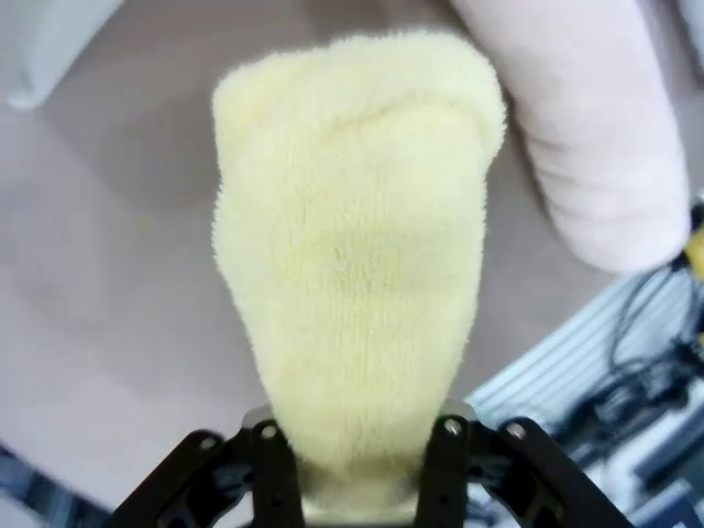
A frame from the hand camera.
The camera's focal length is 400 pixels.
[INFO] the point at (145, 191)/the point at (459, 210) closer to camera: point at (459, 210)
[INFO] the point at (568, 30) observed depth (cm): 10.7
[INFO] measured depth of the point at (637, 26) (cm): 10.3
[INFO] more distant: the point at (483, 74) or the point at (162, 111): point at (162, 111)
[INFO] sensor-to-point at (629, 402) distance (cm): 54.6
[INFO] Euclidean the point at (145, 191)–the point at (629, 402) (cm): 74.1
